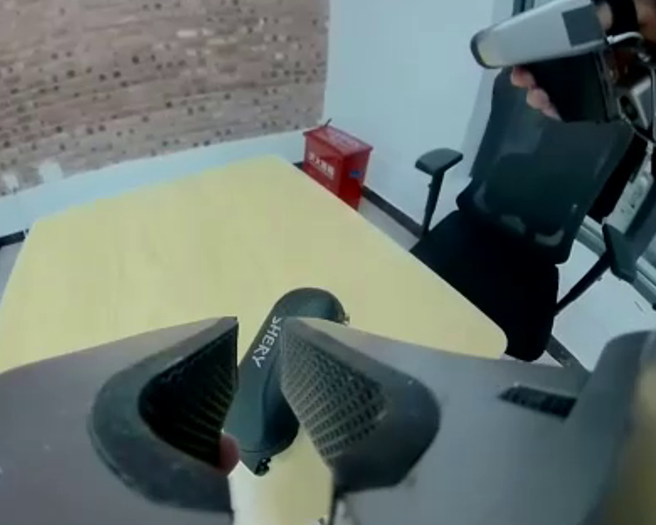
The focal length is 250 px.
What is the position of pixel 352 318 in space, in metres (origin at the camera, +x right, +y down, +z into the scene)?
(0.030, 0.067, 0.317)

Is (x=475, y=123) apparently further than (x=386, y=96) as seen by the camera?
No

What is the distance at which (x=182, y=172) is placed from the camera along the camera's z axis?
1442 millimetres

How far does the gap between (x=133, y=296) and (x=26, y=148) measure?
1577 mm

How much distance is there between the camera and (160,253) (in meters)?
0.33

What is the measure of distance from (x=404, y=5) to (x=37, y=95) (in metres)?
2.05

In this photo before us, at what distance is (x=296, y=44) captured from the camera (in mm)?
1280

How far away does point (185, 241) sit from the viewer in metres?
0.36

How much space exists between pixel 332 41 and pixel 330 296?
1914 millimetres

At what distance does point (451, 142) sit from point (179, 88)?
1552 mm

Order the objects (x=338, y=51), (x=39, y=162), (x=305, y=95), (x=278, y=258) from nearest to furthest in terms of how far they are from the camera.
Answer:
(x=278, y=258)
(x=39, y=162)
(x=338, y=51)
(x=305, y=95)

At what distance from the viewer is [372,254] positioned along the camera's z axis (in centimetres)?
39.1

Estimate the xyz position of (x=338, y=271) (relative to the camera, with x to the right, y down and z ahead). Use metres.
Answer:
(0.015, 0.013, 0.363)

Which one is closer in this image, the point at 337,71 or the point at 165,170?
the point at 165,170

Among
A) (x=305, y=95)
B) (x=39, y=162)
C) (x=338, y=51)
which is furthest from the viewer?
(x=305, y=95)

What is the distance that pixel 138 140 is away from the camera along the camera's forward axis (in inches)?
43.83

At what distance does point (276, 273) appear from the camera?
346mm

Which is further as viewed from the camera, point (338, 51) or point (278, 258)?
point (338, 51)

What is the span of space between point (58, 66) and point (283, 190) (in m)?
1.46

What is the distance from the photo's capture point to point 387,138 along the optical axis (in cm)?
149.0

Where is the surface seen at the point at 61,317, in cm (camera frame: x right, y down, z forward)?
(-33.6, 10.0, 22.8)

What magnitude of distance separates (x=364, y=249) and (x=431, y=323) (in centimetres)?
14.0

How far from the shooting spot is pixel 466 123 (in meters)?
1.09
